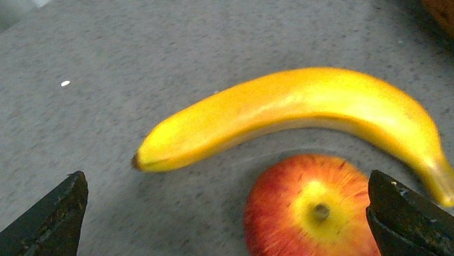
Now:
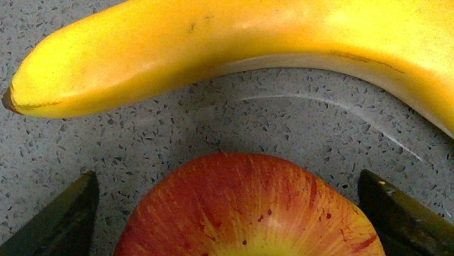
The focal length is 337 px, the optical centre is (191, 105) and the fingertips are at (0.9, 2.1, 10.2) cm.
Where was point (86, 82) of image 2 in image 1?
[183, 146]
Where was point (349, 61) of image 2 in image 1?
[328, 121]
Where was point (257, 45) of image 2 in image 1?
[275, 116]
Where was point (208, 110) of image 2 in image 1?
[249, 160]
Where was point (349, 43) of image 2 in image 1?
[325, 111]
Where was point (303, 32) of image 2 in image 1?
[299, 107]
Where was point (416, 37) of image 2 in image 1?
[360, 104]
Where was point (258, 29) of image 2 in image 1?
[274, 108]
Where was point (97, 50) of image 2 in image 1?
[188, 128]
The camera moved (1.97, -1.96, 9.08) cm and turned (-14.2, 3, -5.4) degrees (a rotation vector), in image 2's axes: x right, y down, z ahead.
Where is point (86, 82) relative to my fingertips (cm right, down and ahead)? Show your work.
In image 1: (183, 146)
Lens distortion: small
Corrected for the turn = (183, 146) rotated by (14.2, -3, 5.4) degrees = (165, 60)
Disparity in x = 165 - 86 = 79 px
Pixels from centre = 165 - 191 = -26 px
Depth = (focal length * move right - pixels from centre * move ahead) / disparity = (337 * 1.97 - (-26) * 9.08) / 79 = (663.89 - (-236.08)) / 79 = 899.97 / 79 = 11.4 cm
Right of the camera = (x - centre x) * depth / focal length = (86 - 191) * 11.4 / 337 = -3.6 cm
Down from the camera = (y - centre y) * depth / focal length = (82 - 105) * 11.4 / 337 = -0.8 cm
From the fingertips = (right, down, depth) - fingertips = (-3.6, -0.8, 11.4) - (0.9, 2.1, 10.2) = (-4.5, -2.9, 1.2) cm
Between the fingers? no
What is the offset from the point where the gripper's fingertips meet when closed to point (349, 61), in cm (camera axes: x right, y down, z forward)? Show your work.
In image 1: (328, 121)
Lens distortion: small
Corrected for the turn = (328, 121) rotated by (14.2, -3, 5.4) degrees = (311, 49)
Disparity in x = 311 - 349 = -38 px
Pixels from centre = 311 - 191 = 120 px
Depth = (focal length * move right - pixels from centre * move ahead) / disparity = (337 * 1.97 - 120 * 9.08) / (-38) = (663.89 - 1089.6) / (-38) = -425.71 / (-38) = 11.2 cm
Right of the camera = (x - centre x) * depth / focal length = (349 - 191) * 11.2 / 337 = 5.3 cm
Down from the camera = (y - centre y) * depth / focal length = (61 - 105) * 11.2 / 337 = -1.5 cm
From the fingertips = (right, down, depth) - fingertips = (5.3, -1.5, 11.2) - (0.9, 2.1, 10.2) = (4.4, -3.6, 1.0) cm
Between the fingers? no
